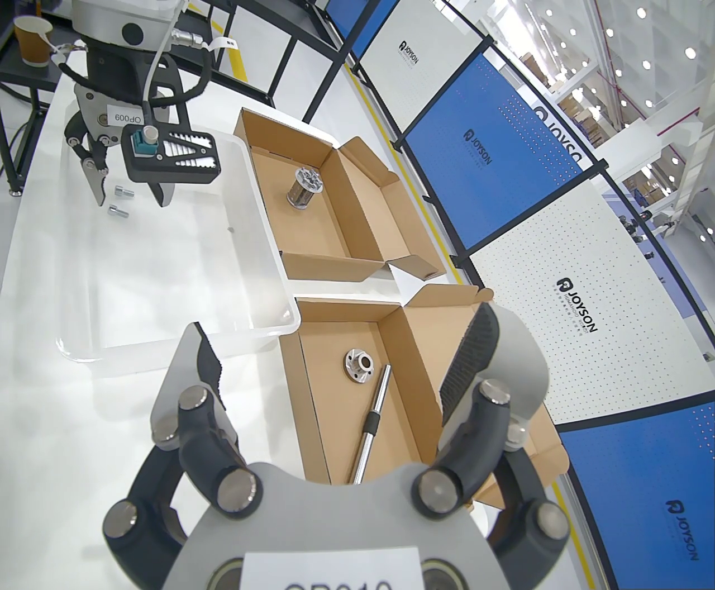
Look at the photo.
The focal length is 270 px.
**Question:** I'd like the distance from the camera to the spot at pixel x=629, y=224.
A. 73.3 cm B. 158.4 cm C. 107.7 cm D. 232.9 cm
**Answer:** B.

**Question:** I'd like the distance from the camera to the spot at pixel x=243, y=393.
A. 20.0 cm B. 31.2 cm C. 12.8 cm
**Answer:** B.

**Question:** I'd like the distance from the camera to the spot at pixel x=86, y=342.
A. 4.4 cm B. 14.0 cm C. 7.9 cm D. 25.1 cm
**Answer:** D.

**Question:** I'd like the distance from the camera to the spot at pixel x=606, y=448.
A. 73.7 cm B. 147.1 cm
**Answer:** B.

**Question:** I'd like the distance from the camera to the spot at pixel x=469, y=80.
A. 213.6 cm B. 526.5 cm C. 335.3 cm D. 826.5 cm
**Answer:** A.

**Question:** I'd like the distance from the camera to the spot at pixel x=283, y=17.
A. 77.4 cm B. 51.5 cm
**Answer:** A.

